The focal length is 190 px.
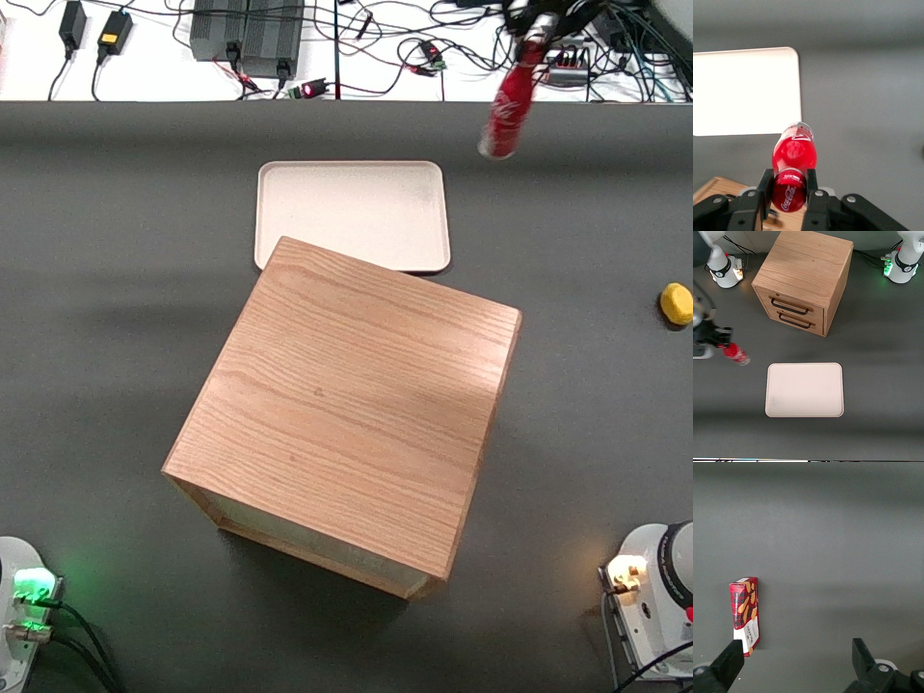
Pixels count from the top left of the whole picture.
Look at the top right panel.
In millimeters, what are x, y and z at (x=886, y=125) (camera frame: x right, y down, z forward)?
(248, 32, 600)

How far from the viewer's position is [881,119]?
0.598 m

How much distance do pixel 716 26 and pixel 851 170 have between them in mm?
628

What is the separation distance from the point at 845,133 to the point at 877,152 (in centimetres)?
12.4

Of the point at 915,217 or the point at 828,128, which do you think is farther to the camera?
the point at 915,217

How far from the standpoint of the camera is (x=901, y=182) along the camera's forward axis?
0.629m

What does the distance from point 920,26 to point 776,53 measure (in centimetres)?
43.6

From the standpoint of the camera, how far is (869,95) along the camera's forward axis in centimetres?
58.6

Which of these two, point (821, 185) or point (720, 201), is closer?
point (720, 201)

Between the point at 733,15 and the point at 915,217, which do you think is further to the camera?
the point at 915,217

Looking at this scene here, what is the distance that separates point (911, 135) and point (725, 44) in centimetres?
65.2

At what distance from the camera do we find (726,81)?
0.573 meters

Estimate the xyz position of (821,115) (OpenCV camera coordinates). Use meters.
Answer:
(0.040, -0.001, 0.593)

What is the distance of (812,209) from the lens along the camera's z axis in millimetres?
92

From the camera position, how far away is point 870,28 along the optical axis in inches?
21.94

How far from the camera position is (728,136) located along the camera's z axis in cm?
59.9

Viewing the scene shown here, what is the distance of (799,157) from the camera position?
178 millimetres

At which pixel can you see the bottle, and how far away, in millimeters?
(792, 154), 179 millimeters
